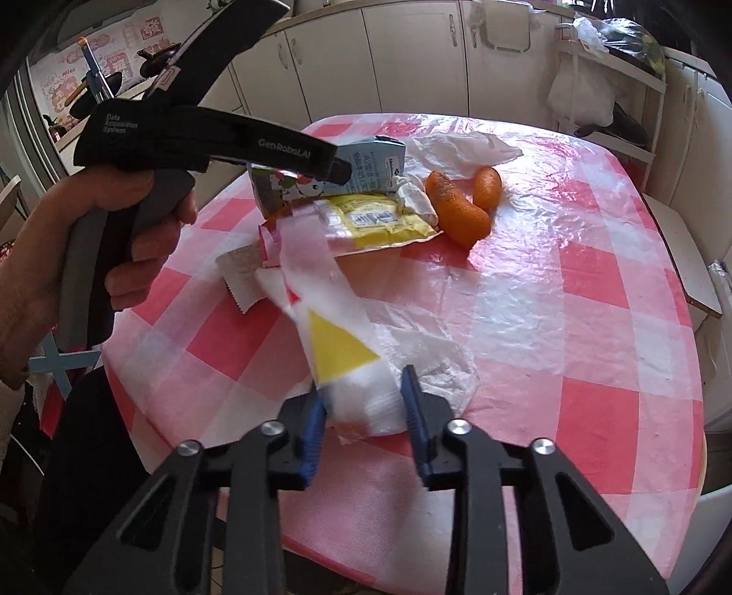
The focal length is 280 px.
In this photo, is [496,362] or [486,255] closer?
[496,362]

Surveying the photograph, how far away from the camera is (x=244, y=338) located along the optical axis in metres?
0.162

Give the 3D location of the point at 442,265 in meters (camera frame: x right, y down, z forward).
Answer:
(0.048, -0.026, 0.172)

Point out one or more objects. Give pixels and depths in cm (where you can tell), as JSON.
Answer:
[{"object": "yellow triangle", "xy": [339, 348], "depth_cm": 11.2}, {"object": "carton", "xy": [380, 165], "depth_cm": 20.3}, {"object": "low stool", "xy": [682, 256]}]

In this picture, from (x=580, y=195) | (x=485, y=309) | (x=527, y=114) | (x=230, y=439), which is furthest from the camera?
(x=527, y=114)

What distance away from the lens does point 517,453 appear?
69 mm

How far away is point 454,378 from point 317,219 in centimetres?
11.6

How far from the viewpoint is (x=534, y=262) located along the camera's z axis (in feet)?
0.526

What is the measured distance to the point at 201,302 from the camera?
0.616 feet

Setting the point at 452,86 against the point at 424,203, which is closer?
the point at 424,203

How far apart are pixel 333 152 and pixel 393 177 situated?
0.086 m

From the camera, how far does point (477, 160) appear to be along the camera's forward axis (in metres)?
0.216

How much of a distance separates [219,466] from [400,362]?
0.292 feet

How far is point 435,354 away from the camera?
0.128 m

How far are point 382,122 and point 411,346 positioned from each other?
1.234ft

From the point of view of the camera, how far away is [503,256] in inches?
6.60

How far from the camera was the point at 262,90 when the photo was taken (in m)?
1.020

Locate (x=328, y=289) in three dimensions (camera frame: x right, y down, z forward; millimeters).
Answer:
(-17, -8, 130)
